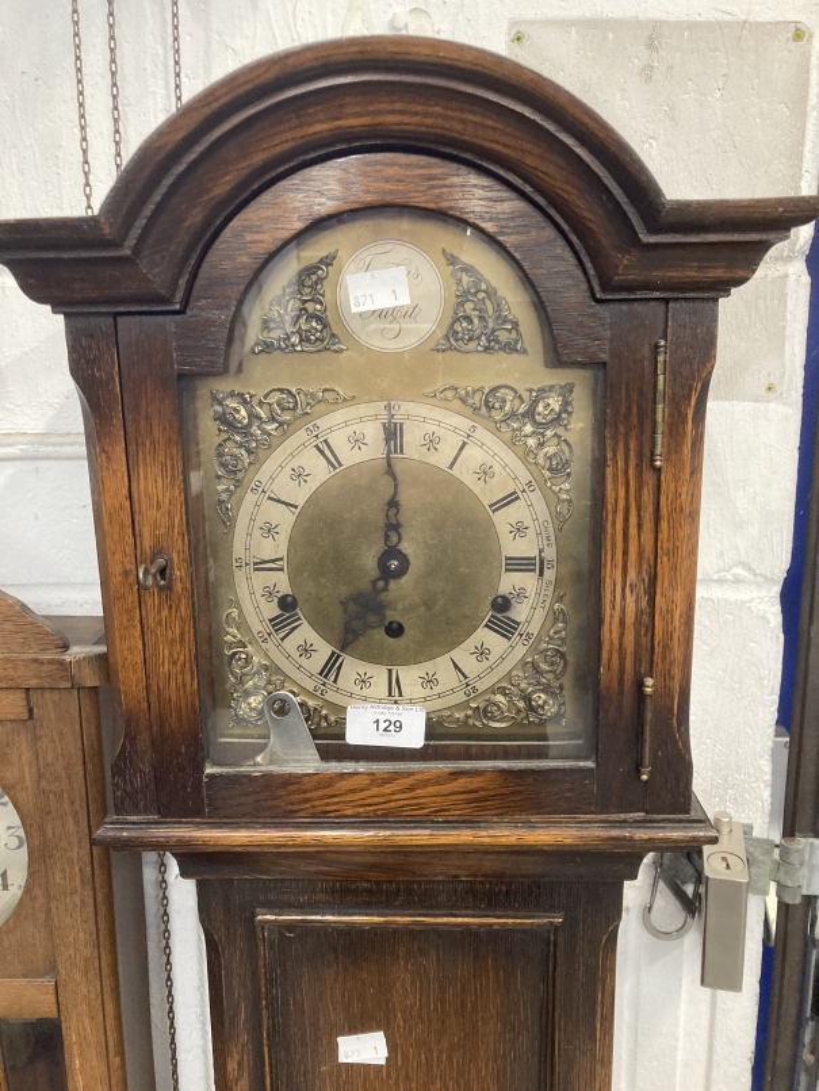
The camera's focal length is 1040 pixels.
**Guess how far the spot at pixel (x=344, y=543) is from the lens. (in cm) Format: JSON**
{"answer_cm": 63.5}

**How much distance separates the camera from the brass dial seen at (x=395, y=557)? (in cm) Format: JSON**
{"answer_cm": 63.4}

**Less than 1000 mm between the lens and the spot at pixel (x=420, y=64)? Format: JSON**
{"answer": true}

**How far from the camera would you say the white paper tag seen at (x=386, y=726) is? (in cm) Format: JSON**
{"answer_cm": 64.6}

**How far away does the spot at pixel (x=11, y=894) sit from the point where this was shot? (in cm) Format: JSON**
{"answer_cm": 74.2}

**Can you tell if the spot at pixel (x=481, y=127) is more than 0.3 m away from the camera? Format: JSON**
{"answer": true}

